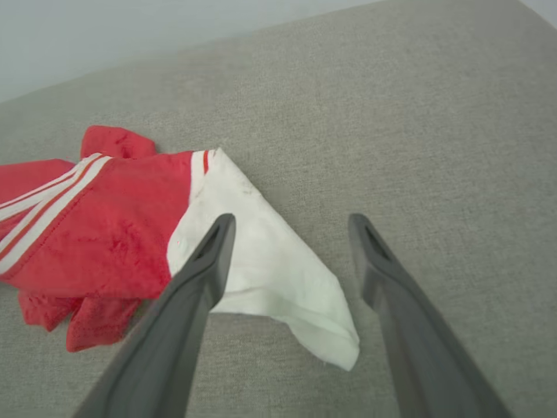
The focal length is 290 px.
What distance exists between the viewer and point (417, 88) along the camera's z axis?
24.1 centimetres

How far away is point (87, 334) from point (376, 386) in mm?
170

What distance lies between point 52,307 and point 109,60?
0.567 meters

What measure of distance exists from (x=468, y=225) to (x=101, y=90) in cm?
42.5

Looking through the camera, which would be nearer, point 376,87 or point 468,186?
point 468,186

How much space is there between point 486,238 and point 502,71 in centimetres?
17.0

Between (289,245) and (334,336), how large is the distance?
2.12 inches

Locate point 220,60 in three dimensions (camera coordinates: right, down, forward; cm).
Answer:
(-6.9, -17.5, 33.1)

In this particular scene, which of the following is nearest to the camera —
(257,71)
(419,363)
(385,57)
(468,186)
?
(419,363)

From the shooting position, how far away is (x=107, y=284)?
0.168 metres

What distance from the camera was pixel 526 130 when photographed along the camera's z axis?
0.661 ft

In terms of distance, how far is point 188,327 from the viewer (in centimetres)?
6.9

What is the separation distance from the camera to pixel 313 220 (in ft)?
0.648

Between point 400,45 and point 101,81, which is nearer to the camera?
point 400,45

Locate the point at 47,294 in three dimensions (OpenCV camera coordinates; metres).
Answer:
(-0.139, 0.051, 0.169)

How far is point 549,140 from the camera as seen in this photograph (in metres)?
0.194

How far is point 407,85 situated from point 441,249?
0.153 metres

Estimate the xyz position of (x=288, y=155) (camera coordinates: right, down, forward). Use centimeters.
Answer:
(0.8, -4.4, 22.8)

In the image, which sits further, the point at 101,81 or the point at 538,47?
the point at 101,81

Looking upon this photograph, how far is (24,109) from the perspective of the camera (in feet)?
1.281

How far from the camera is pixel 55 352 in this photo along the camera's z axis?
7.69 inches

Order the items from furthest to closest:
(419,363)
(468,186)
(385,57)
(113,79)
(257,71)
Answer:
(113,79)
(257,71)
(385,57)
(468,186)
(419,363)

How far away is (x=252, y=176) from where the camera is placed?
0.224 m
